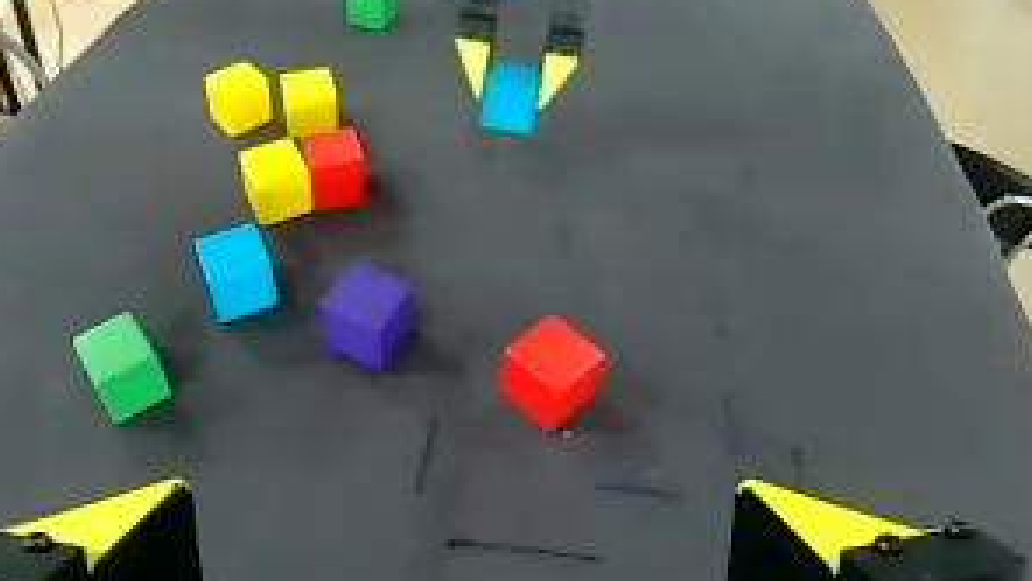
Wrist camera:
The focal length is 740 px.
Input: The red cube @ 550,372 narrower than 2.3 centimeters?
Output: Nope
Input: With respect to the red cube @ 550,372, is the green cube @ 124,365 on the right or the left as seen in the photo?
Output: Left
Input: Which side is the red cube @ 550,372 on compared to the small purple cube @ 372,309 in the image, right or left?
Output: Right
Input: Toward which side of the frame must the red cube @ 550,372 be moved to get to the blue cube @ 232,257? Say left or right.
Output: Left
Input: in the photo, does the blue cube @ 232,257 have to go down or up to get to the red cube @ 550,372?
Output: Down
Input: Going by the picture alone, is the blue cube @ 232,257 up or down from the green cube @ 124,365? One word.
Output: Up
